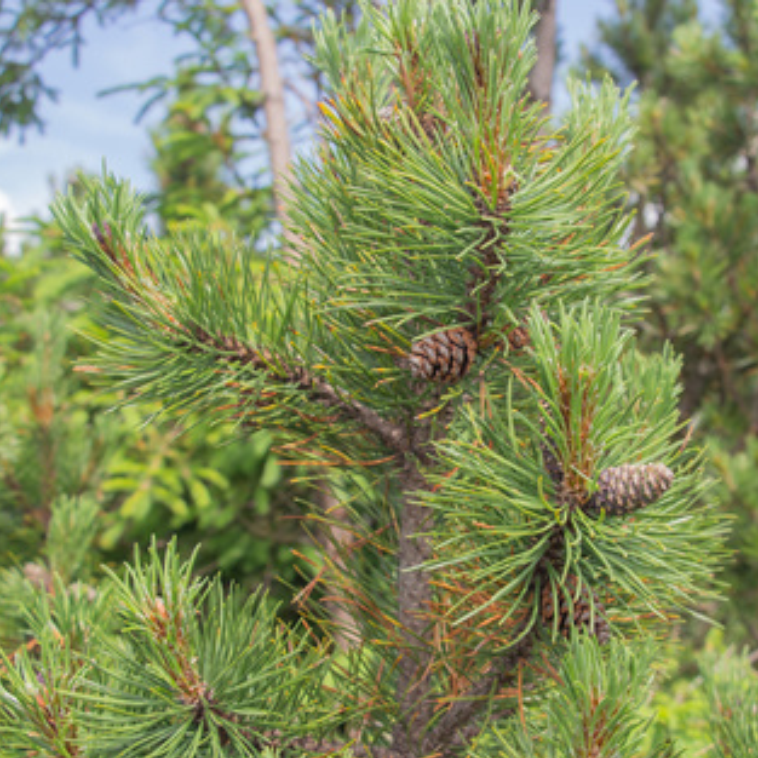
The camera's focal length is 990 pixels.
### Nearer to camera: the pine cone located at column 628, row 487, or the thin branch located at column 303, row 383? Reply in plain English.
In this photo, of the pine cone located at column 628, row 487 and the thin branch located at column 303, row 383, the one closer to the camera is the pine cone.

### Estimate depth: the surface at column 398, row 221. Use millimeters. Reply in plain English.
The z-distance from the camera to the surface at column 398, row 221 is 489 mm.

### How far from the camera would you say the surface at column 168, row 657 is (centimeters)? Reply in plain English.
From the lens, the surface at column 168, row 657 is about 46.5 cm away.

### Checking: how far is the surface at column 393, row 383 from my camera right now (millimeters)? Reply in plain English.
From where the picture was taken, the surface at column 393, row 383 is about 524 mm away.

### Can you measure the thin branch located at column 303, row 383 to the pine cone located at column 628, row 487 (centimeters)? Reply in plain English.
A string stretched from the thin branch located at column 303, row 383 to the pine cone located at column 628, row 487 would measure 18.5 cm.

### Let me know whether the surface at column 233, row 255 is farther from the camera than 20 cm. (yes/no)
Yes

